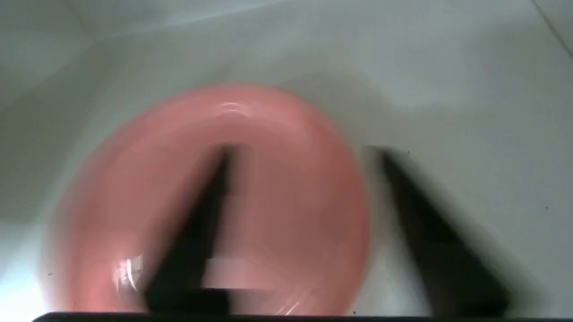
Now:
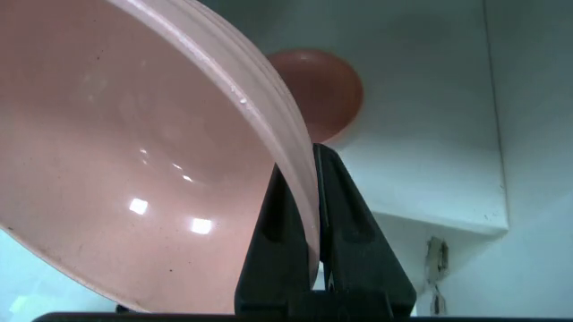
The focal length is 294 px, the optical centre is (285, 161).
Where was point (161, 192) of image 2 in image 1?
out of view
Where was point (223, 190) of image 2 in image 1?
out of view
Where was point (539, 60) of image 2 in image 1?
out of view
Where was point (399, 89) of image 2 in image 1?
[419, 153]
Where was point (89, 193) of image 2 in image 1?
out of view
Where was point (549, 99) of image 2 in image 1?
out of view
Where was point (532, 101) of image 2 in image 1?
out of view
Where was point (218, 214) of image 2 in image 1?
out of view
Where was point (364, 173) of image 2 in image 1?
out of view
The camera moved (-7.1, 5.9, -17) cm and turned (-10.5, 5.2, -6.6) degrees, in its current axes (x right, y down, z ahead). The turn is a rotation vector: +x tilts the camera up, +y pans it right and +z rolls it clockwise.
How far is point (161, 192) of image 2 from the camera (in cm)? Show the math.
Same point in image 1: out of view, so can't triangulate
Depth by eye ~ 15.7 cm
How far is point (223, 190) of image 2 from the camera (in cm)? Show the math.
Same point in image 1: out of view, so can't triangulate
Depth by eye ~ 14.9 cm
